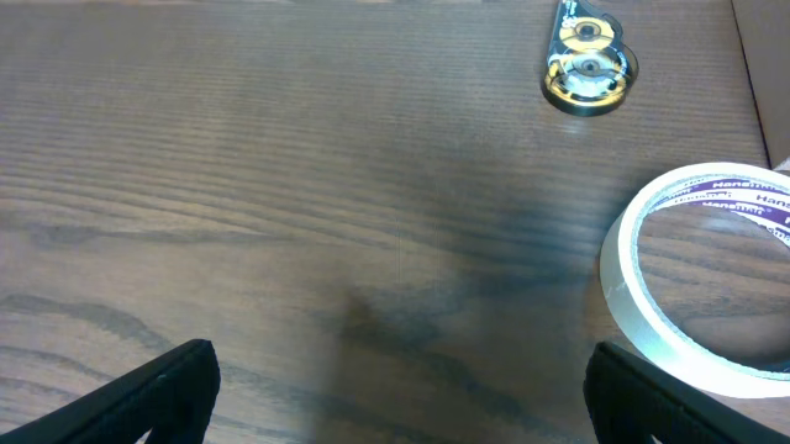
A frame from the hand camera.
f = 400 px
### Seen from the wrist camera, if a straight sideways move brings the gripper against the black-and-yellow correction tape dispenser at pixel <590, 62>, which side of the black-and-yellow correction tape dispenser at pixel <590, 62>, right or left, gets touched? Format: JSON
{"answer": "left"}

### In the camera image, is it false that the white tape roll at pixel <742, 189> isn't on the black-and-yellow correction tape dispenser at pixel <590, 62>'s left? Format: JSON
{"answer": "no"}

### Viewing this photo on a small screen that starts at the top and scrolls down, which of the white tape roll at pixel <742, 189> or the black-and-yellow correction tape dispenser at pixel <590, 62> comes into view last? Format: JSON
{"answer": "the white tape roll"}

### Would pushing the white tape roll at pixel <742, 189> toward the gripper mean moving it rightward in the camera's view? Format: JSON
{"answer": "no"}

